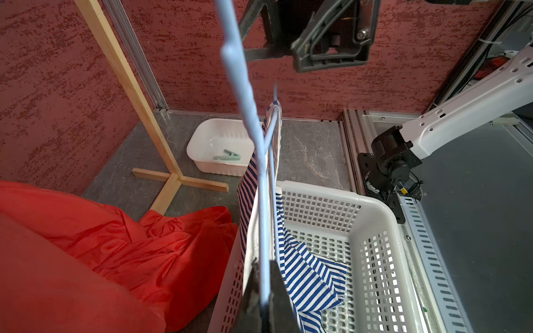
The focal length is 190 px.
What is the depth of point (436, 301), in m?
0.34
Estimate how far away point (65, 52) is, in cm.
44.2
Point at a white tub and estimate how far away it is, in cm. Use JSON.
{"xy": [222, 169], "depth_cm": 49.8}
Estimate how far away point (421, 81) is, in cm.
59.9
